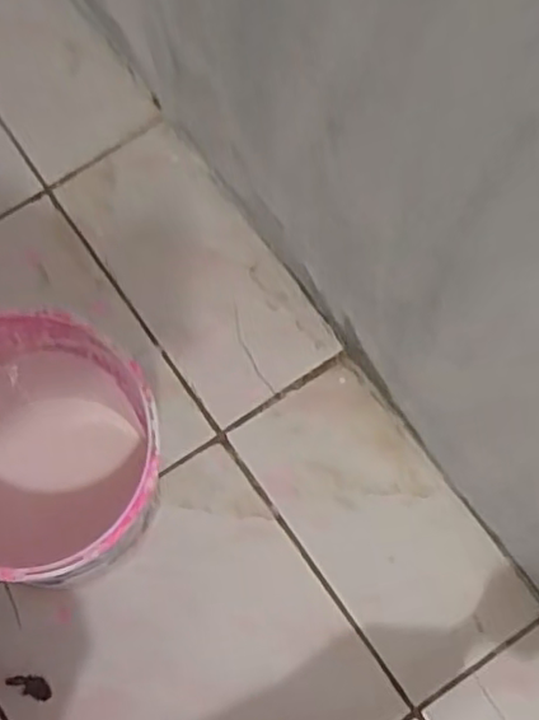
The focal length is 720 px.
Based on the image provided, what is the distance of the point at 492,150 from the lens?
1.407 feet

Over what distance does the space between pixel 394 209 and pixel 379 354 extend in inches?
6.47

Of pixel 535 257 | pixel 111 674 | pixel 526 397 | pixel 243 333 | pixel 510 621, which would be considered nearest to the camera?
pixel 535 257

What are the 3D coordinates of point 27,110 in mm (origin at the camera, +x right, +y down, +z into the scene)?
(-246, -245, 766)

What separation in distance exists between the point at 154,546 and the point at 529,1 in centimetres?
45.3

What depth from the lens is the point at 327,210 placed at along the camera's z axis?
2.032 ft

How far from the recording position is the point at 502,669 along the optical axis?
2.080 feet

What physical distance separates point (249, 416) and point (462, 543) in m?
0.23

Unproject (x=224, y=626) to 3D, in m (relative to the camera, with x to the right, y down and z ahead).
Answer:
(-0.038, 0.232, 0.600)

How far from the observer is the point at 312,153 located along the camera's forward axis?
1.928 ft

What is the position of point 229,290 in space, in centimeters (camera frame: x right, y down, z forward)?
(-4.1, -6.2, 72.4)

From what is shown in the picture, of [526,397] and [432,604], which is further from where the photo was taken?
[432,604]

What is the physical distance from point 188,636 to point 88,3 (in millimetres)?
632

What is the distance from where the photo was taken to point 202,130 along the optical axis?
2.414 feet

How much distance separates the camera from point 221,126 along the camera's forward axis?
2.305ft

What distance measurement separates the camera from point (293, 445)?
0.67 metres

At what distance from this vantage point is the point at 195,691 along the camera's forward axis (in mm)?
580

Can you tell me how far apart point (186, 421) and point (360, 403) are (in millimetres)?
164

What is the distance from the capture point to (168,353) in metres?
0.69

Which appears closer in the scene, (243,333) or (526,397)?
(526,397)

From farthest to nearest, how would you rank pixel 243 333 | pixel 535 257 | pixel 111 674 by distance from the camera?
pixel 243 333, pixel 111 674, pixel 535 257

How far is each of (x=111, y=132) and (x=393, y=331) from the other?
1.171 ft

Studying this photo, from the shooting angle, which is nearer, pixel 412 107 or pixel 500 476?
pixel 412 107
